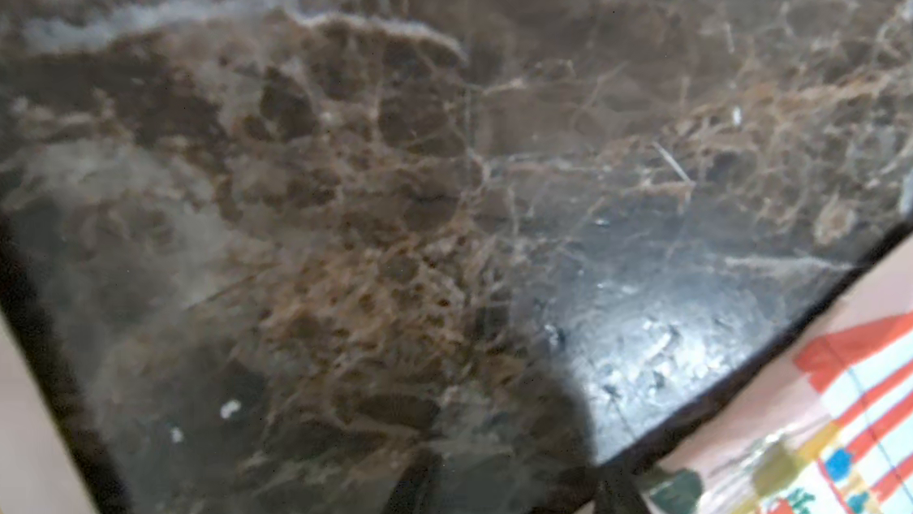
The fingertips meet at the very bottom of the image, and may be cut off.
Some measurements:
wrist view, fingers at the outer pink packet seen at x=895, y=504, up or down? Format: JSON
Answer: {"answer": "down"}
How far does the outer pink packet seen at x=895, y=504 sit to either side of the jaws? (Unit: cm) Format: JSON Use signs: + is right.
Answer: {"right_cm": 7.8}
How far ahead, along the approach direction, is the outer pink packet seen at x=895, y=504 from the gripper fingers? (Unit: cm) Format: JSON
Answer: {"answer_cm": 0.9}
